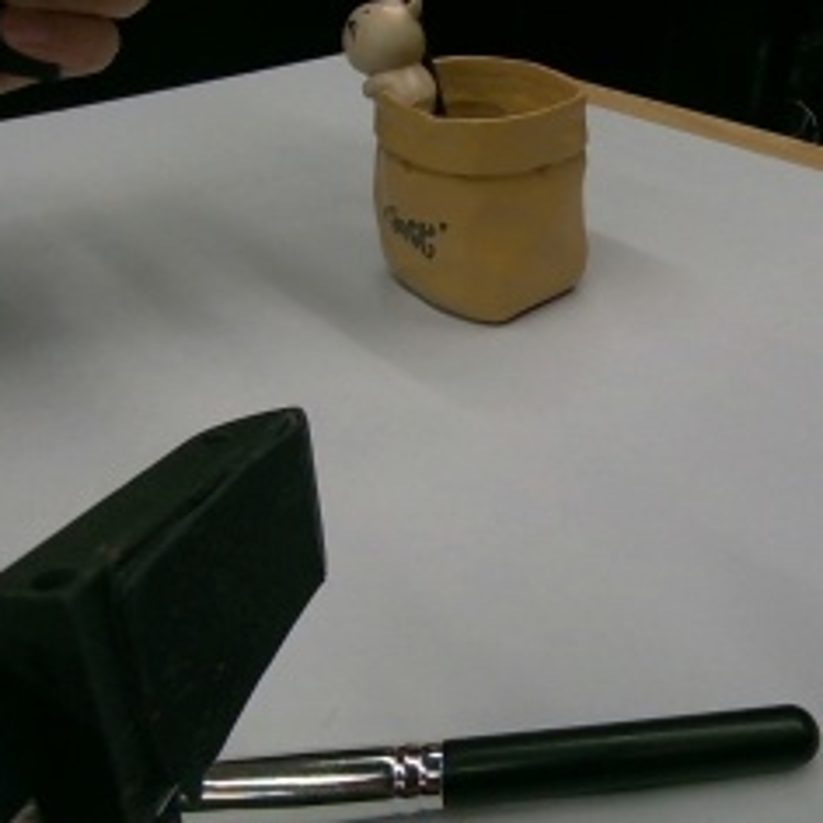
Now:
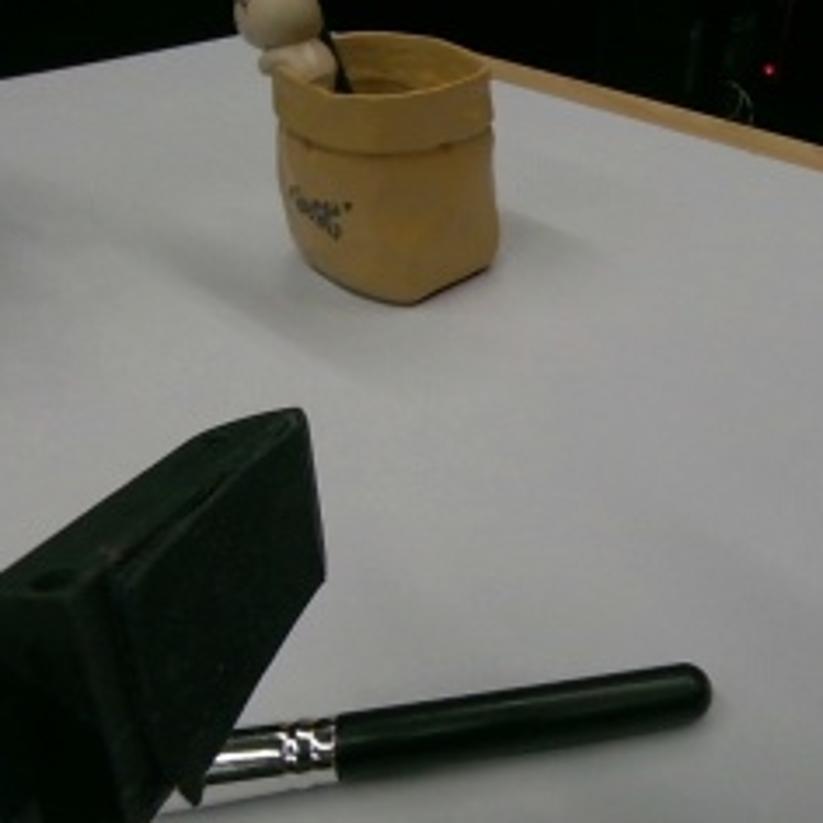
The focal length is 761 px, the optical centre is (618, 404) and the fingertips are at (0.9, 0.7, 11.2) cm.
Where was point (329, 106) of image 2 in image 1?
[430, 129]
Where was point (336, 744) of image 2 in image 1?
[444, 772]
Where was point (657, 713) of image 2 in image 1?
[764, 755]
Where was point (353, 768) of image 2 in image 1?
[460, 797]
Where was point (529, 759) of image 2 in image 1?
[633, 796]
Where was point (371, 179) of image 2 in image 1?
[467, 201]
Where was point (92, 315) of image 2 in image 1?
[194, 327]
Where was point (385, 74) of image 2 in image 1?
[481, 98]
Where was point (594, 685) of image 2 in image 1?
[704, 723]
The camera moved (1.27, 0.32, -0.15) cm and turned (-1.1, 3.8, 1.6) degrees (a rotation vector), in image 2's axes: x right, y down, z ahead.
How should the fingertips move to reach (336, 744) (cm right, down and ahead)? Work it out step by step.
Match in image 1: (444, 772)
Lens distortion: small
With the camera's turn undone = (444, 772) rotated by (1.1, -3.8, -1.6) degrees = (402, 766)
Disparity in x = 402 - 336 = 66 px
Pixels from centre = 402 - 618 = -216 px
Depth = (focal length * move right - pixels from centre * move ahead) / disparity = (761 * 1.27 - (-216) * (-0.15)) / 66 = (966.47 - 32.4) / 66 = 934.07 / 66 = 14.2 cm
Right of the camera = (x - centre x) * depth / focal length = (336 - 618) * 14.2 / 761 = -5.3 cm
Down from the camera = (y - centre y) * depth / focal length = (744 - 404) * 14.2 / 761 = 6.3 cm
Offset = (right, down, depth) - fingertips = (-5.3, 6.3, 14.2) - (0.9, 0.7, 11.2) = (-6.2, 5.6, 3.0) cm
Would the fingertips close on that exact spot? no
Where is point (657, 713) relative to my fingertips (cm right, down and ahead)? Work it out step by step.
Match in image 1: (764, 755)
Lens distortion: small
With the camera's turn undone = (764, 755) rotated by (1.1, -3.8, -1.6) degrees = (721, 730)
Disparity in x = 721 - 657 = 64 px
Pixels from centre = 721 - 618 = 103 px
Depth = (focal length * move right - pixels from centre * move ahead) / disparity = (761 * 1.27 - 103 * (-0.15)) / 64 = (966.47 - (-15.45)) / 64 = 981.92 / 64 = 15.3 cm
Right of the camera = (x - centre x) * depth / focal length = (657 - 618) * 15.3 / 761 = 0.8 cm
Down from the camera = (y - centre y) * depth / focal length = (713 - 404) * 15.3 / 761 = 6.2 cm
Offset = (right, down, depth) - fingertips = (0.8, 6.2, 15.3) - (0.9, 0.7, 11.2) = (-0.1, 5.5, 4.1) cm
Would the fingertips close on that exact spot? no
